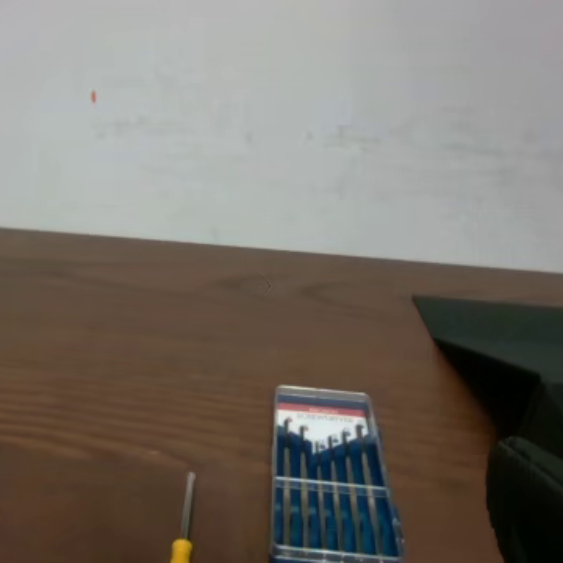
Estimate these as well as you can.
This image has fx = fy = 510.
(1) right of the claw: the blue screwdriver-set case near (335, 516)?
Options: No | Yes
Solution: Yes
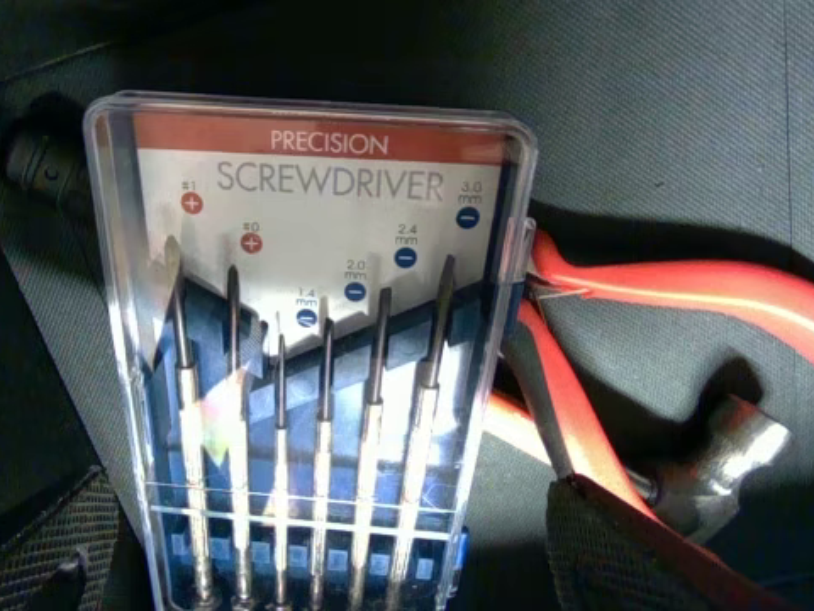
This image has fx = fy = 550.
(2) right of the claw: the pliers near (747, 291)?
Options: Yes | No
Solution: Yes
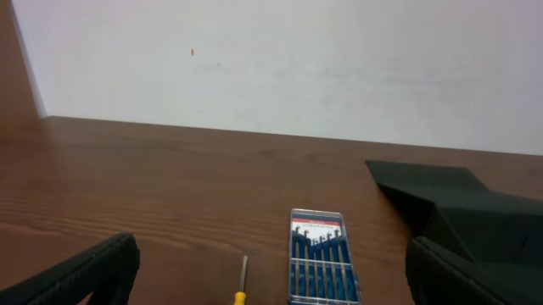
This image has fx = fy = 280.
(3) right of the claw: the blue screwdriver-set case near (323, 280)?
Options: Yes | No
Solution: Yes
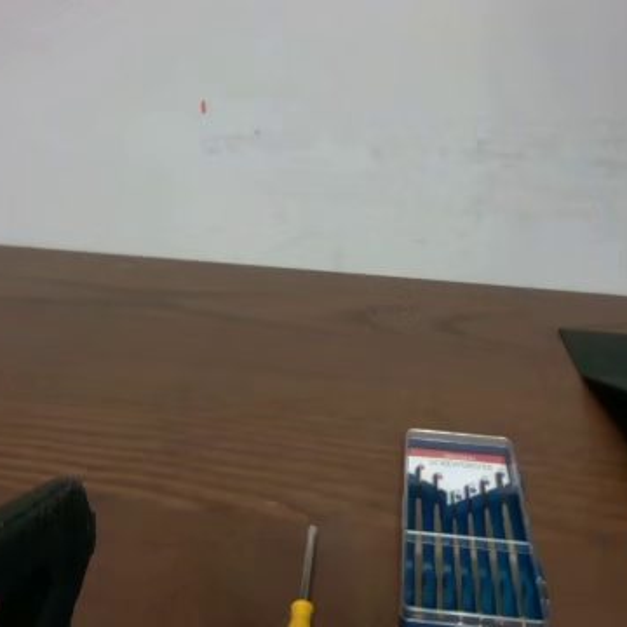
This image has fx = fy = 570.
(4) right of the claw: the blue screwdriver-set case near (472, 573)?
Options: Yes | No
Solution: Yes
